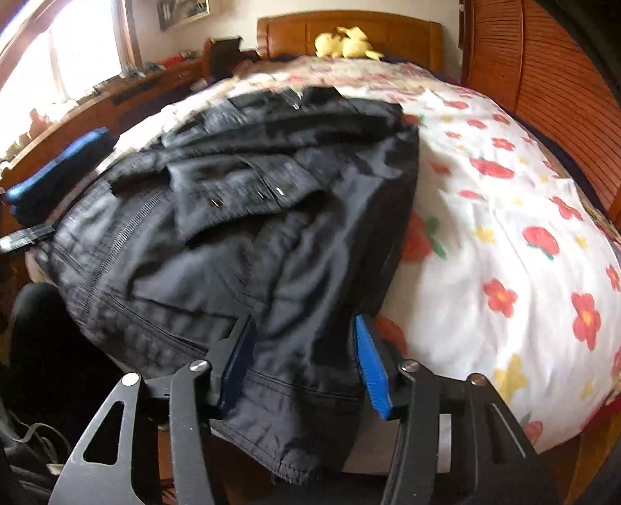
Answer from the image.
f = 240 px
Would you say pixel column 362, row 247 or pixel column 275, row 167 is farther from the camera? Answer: pixel column 275, row 167
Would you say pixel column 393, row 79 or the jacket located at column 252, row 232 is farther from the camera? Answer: pixel column 393, row 79
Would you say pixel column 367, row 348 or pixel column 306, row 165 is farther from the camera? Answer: pixel column 306, row 165
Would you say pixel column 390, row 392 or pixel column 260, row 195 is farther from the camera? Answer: pixel column 260, row 195
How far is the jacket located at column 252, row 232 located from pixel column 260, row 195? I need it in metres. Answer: 0.043
